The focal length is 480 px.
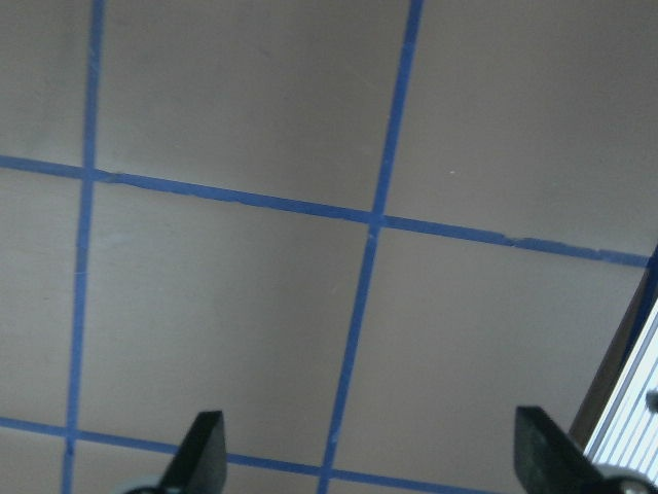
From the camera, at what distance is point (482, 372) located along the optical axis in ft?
1.38

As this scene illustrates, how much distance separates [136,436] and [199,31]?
35.8 centimetres

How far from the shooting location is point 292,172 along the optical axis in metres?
0.39

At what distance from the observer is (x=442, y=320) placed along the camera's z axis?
16.20 inches

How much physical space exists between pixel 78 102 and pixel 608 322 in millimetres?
473

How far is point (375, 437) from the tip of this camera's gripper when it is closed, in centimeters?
30.3

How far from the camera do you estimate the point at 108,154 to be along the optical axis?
0.39 metres

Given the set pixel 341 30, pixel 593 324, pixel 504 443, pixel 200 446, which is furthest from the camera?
pixel 504 443

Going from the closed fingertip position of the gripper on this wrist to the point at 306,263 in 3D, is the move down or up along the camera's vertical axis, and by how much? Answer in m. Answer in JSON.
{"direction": "up", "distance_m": 0.043}

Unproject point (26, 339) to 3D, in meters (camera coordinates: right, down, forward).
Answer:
(-0.271, 0.082, 0.423)

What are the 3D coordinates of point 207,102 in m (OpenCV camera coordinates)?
(-0.097, -0.113, 0.375)

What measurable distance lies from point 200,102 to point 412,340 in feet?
0.86

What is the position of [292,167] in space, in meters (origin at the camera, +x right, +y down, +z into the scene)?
(-0.031, -0.064, 0.385)

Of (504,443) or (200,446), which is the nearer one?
(200,446)

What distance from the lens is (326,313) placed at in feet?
1.35

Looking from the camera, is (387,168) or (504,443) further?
(504,443)

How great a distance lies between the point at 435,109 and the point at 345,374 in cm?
23.6

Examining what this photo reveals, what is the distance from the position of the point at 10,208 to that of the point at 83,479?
0.859ft

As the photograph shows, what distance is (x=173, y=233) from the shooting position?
39.9 centimetres

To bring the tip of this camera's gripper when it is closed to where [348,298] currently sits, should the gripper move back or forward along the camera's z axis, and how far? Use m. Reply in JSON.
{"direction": "forward", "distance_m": 0.249}

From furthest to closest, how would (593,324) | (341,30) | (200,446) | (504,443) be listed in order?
(504,443) > (593,324) > (341,30) > (200,446)

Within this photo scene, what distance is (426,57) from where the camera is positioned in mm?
365

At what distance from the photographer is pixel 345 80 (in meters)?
0.37

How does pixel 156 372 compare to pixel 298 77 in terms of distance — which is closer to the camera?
pixel 298 77

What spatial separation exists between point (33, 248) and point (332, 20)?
1.015 feet

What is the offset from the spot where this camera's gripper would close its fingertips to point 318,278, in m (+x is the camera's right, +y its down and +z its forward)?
(-0.023, -0.031, 0.245)

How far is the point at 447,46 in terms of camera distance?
0.36 metres
